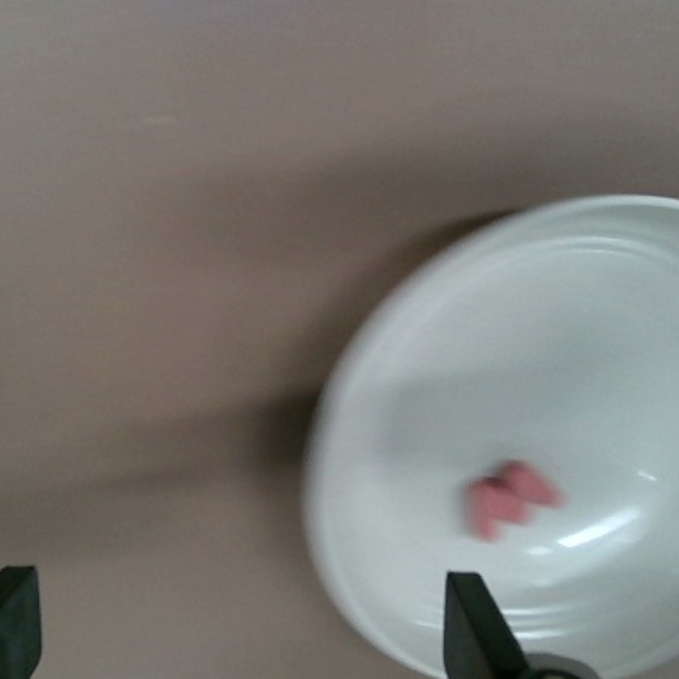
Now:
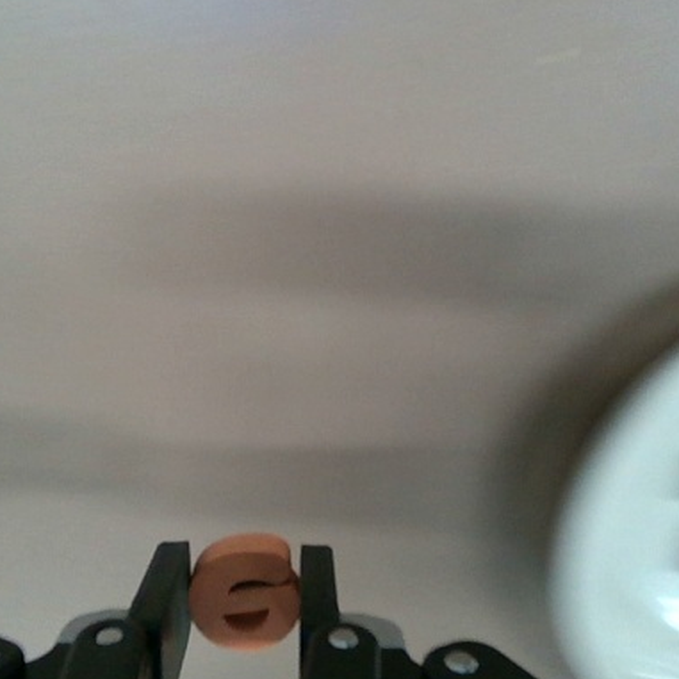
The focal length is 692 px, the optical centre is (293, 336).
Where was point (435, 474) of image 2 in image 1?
[194, 508]
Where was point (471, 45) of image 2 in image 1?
[72, 137]
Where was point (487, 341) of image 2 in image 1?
[191, 382]
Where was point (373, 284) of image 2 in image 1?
[68, 359]
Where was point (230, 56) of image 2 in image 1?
out of view
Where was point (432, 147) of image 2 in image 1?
[72, 230]
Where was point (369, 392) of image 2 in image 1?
[104, 452]
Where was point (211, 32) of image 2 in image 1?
out of view
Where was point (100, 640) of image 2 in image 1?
on the gripper
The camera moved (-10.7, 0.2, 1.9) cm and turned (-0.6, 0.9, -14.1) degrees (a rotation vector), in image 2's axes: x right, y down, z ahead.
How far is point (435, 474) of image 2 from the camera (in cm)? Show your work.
In image 1: (194, 508)
Lens distortion: small
Without the rotation = (194, 508) rotated by (0.6, -0.9, 14.1) degrees = (145, 470)
Parallax in x = 145 − 435 = -290 px
Pixels from centre = 145 − 293 = -148 px
Depth = (focal length × move right − pixels from centre × move ahead) ÷ parallax = (692 × (-10.7) − (-148) × 1.9) ÷ (-290) = (-7404.4 − (-281.2)) ÷ (-290) = -7123.2 ÷ (-290) = 24.6 cm
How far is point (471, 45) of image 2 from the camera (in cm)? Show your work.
In image 1: (72, 137)
Lens distortion: small
Without the rotation = (72, 137) rotated by (0.6, -0.9, 14.1) degrees = (116, 79)
Parallax in x = 116 − 471 = -355 px
Pixels from centre = 116 − 293 = -177 px
Depth = (focal length × move right − pixels from centre × move ahead) ÷ parallax = (692 × (-10.7) − (-177) × 1.9) ÷ (-355) = (-7404.4 − (-336.3)) ÷ (-355) = -7068.1 ÷ (-355) = 19.9 cm
